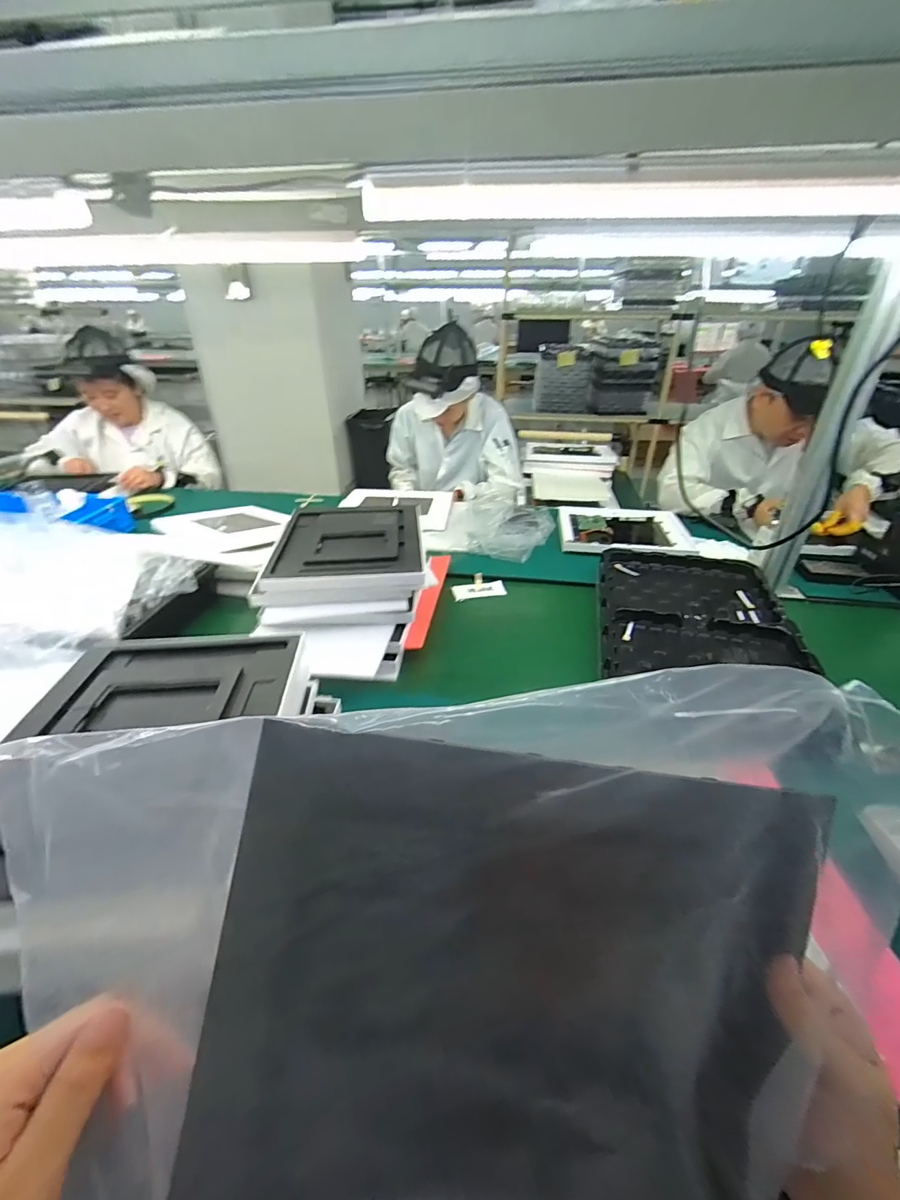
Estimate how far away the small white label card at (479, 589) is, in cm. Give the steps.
Opposite edges: (451, 593), (505, 586)
Physical size ≈ 11.4 cm
Size in the image = √((505 - 451)² + (593 - 586)²) = 54 px
Focal length ≈ 470 px
Depth = focal length × physical size / size in the image = 470 × 11.4 / 54 = 99.2 cm
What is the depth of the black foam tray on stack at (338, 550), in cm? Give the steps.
Opposite edges: (253, 585), (425, 575)
Physical size ≈ 31.1 cm
Size in the image = √((425 - 253)² + (585 - 575)²) = 172 px
Depth = focal length × physical size / size in the image = 470 × 31.1 / 172 = 85.0 cm
